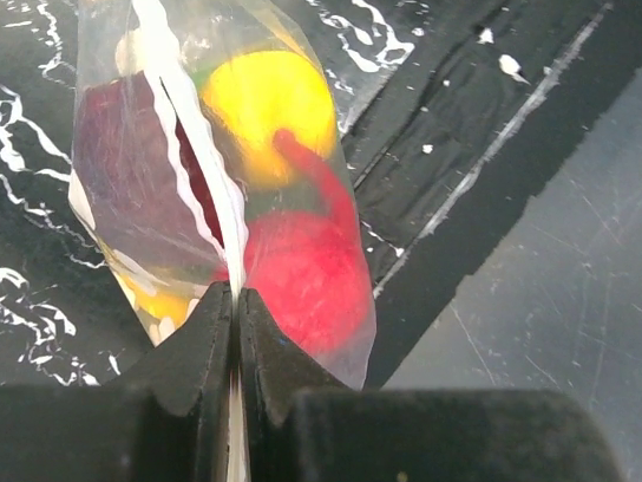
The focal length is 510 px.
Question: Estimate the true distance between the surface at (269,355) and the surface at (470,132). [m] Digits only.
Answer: 0.368

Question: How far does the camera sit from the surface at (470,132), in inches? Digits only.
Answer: 16.5

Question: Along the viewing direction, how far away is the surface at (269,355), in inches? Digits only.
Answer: 3.5

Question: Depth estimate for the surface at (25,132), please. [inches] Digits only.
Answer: 13.6

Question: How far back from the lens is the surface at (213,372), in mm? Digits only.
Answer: 82

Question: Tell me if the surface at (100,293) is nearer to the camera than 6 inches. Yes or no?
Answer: No

